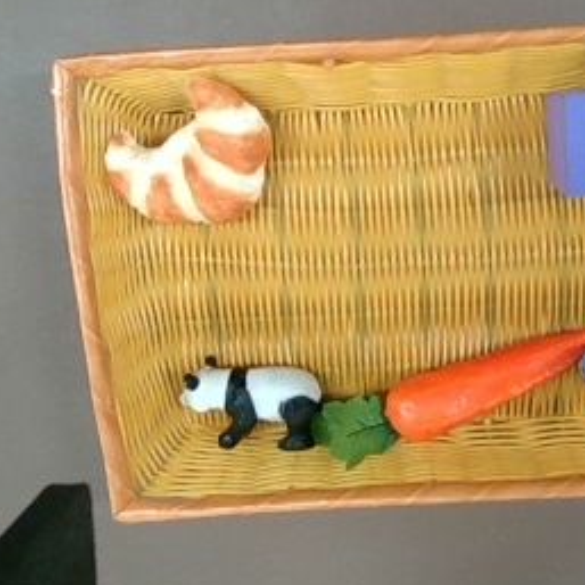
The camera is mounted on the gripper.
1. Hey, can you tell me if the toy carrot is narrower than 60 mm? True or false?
True
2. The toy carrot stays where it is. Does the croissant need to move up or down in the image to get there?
Down
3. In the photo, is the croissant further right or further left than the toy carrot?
Left
